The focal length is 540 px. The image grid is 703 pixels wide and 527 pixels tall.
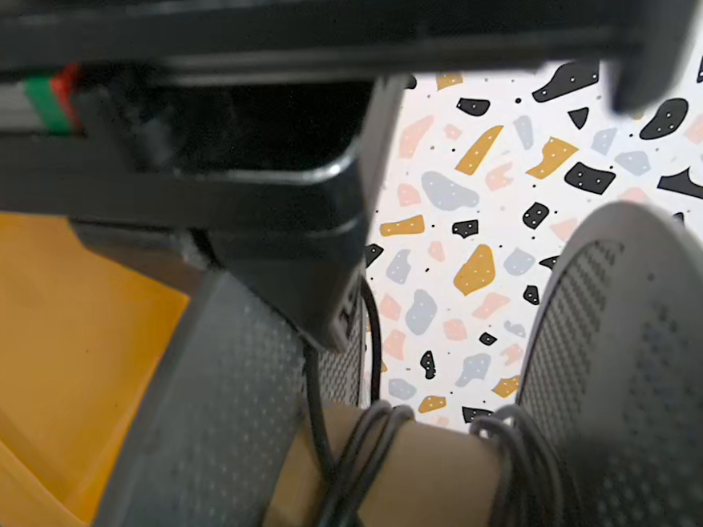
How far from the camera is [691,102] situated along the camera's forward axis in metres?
0.546

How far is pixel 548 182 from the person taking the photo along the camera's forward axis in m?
0.591

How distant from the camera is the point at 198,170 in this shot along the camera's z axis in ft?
0.197

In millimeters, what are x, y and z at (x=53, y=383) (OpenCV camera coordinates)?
(-177, 66, 296)

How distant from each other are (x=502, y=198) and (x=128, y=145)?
1.889 ft

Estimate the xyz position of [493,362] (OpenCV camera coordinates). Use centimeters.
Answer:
(17.0, 11.6, 71.0)

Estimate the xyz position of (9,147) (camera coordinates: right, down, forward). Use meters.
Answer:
(-0.043, -0.014, 0.062)

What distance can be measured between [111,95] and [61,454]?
11.68 inches

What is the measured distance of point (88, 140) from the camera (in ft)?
0.193

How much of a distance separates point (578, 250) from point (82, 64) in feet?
0.339

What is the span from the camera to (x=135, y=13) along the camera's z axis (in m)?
0.048

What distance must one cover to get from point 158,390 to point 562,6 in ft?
0.184

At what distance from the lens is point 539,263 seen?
2.089 feet

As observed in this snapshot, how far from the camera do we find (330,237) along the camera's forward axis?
0.211 feet

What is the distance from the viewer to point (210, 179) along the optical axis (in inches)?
2.36

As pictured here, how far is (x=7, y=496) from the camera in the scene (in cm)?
21.2

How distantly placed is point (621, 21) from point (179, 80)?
0.039m
